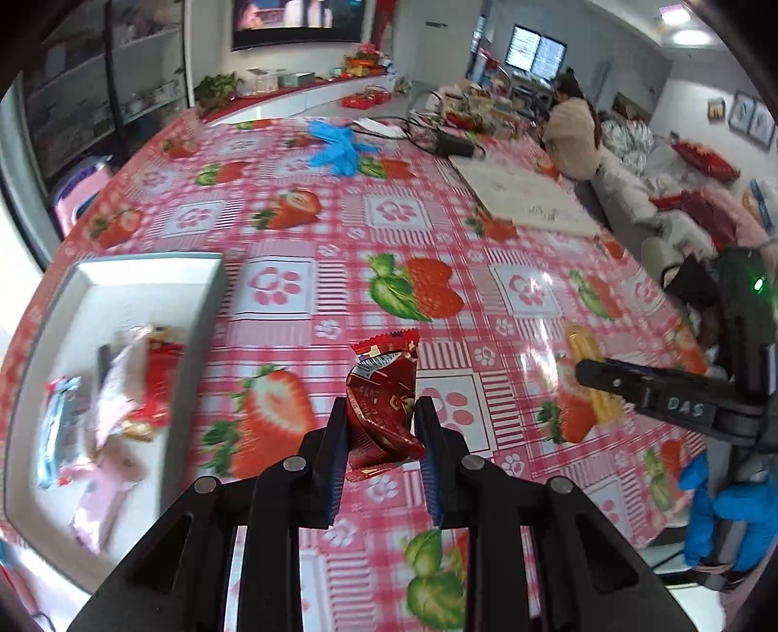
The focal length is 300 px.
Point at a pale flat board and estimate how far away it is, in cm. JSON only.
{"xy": [526, 194], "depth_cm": 40.6}
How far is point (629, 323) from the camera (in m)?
0.294
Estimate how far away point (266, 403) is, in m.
0.191
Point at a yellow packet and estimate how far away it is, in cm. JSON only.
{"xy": [584, 342], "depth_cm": 26.3}
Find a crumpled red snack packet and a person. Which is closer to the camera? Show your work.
Crumpled red snack packet: at (383, 395), depth ≈ 10.7 cm
Person: at (573, 132), depth ≈ 127.1 cm
Depths: 10.7 < 127.1
Closer: crumpled red snack packet
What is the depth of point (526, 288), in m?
0.290
